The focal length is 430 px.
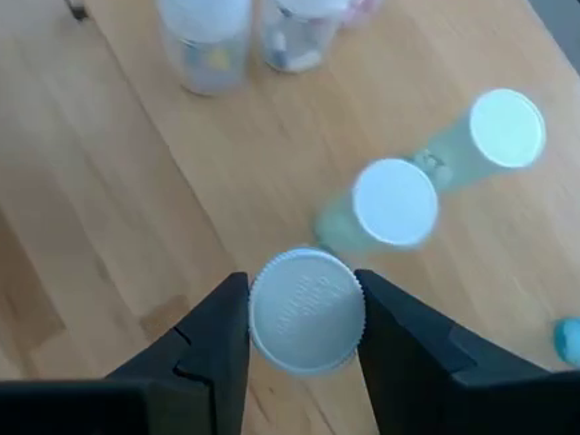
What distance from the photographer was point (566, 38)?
1488 mm

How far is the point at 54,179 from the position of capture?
309 millimetres

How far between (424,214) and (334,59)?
0.103m

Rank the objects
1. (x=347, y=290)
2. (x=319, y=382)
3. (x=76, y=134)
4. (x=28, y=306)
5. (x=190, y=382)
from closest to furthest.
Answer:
(x=190, y=382), (x=347, y=290), (x=319, y=382), (x=28, y=306), (x=76, y=134)

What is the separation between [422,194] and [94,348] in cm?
26.3

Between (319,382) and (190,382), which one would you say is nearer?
(190,382)

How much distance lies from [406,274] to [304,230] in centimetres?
4.9

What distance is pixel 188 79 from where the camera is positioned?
0.176m

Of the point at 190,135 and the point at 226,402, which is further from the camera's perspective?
the point at 190,135

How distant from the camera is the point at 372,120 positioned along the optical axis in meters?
0.201

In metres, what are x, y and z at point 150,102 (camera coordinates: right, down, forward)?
(-0.061, -0.050, 0.184)

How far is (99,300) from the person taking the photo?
0.303 metres

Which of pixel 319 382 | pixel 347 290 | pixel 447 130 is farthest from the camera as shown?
pixel 319 382

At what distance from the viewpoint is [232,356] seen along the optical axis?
77mm

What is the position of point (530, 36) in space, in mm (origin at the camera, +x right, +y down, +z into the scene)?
(121, -91, 223)

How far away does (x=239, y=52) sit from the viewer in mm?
168

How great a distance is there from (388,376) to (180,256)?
25.8 cm

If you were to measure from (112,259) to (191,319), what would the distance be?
0.845 ft

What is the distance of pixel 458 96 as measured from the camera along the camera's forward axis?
211mm

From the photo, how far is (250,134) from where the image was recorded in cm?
19.0

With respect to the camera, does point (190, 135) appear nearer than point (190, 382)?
No

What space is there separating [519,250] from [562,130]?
0.066m

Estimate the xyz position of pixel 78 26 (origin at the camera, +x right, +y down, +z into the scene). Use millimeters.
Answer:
(-169, -152, 330)
